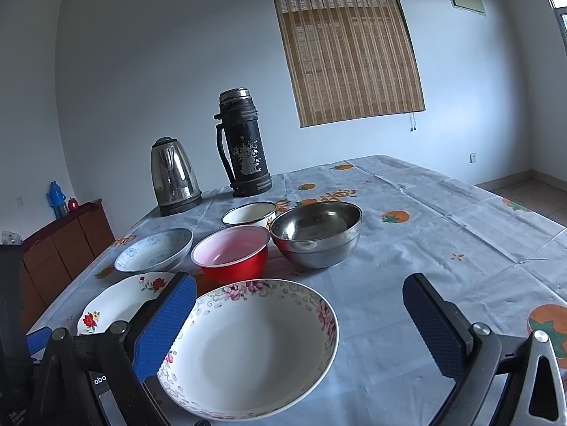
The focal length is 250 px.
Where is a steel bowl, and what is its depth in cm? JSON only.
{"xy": [304, 242], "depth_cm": 28.6}
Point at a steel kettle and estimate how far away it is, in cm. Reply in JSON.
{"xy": [178, 192], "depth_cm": 74.6}
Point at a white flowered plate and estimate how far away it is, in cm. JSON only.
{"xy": [254, 344], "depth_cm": 21.5}
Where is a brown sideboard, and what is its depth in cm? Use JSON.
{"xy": [88, 238], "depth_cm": 171.0}
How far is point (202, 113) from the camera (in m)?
1.88
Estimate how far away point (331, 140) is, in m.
2.04
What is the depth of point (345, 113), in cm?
200.8
